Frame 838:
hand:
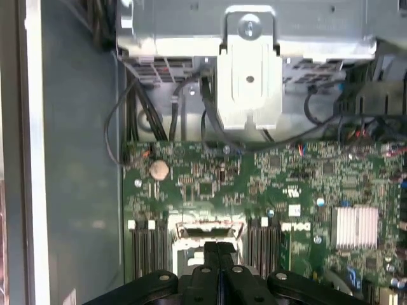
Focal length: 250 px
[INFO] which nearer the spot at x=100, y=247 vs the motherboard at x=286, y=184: spot at x=100, y=247
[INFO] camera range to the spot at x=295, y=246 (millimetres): 279
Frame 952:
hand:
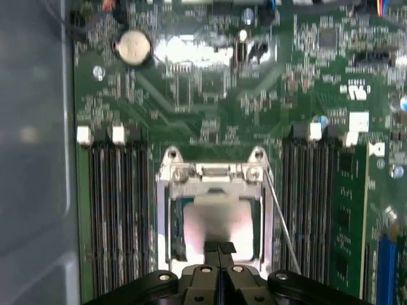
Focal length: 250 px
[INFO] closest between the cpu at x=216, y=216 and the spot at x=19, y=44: spot at x=19, y=44
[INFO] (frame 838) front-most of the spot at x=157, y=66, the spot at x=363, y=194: spot at x=157, y=66
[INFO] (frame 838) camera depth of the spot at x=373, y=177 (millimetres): 276
